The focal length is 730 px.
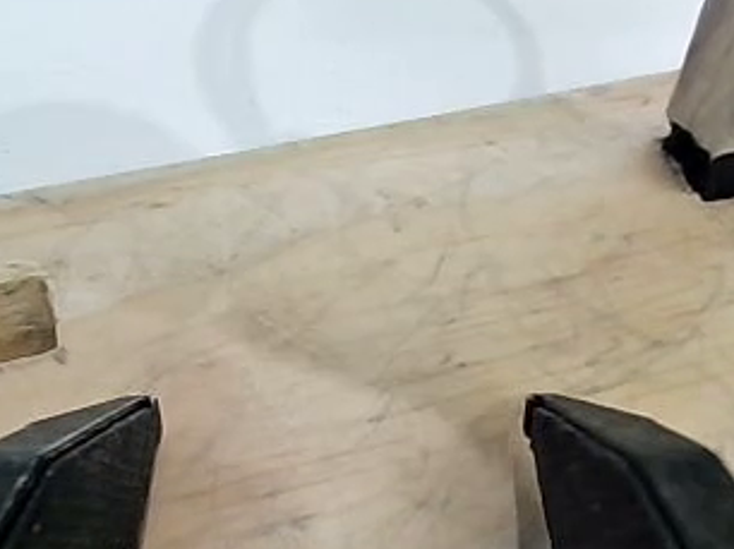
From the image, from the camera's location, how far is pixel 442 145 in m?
0.144

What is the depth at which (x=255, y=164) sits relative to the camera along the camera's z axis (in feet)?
0.449

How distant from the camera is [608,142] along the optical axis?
147 millimetres

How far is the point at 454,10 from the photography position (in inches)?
7.45

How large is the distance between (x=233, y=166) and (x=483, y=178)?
46 mm

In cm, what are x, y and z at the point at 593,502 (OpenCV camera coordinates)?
(2.4, 2.4, 7.6)

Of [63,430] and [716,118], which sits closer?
[63,430]

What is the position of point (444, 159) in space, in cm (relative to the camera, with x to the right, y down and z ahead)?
(1.5, -2.1, 14.2)

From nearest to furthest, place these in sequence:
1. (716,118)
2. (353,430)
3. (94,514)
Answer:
1. (94,514)
2. (353,430)
3. (716,118)

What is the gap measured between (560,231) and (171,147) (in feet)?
0.261

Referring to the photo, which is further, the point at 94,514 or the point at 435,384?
the point at 435,384

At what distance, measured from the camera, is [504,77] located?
172 mm

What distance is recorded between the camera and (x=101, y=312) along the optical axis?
0.375ft

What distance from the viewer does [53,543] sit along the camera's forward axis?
0.066 meters

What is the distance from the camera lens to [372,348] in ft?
0.377

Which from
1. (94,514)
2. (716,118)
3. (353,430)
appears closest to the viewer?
(94,514)

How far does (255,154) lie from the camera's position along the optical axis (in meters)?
0.138

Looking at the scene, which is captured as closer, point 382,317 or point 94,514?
point 94,514

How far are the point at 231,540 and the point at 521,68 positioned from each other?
126 millimetres

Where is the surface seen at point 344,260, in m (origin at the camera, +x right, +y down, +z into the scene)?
(-0.004, -0.002, 0.125)

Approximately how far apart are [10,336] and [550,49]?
0.135 meters

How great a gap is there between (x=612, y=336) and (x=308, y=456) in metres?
0.053

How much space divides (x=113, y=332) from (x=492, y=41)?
0.382ft
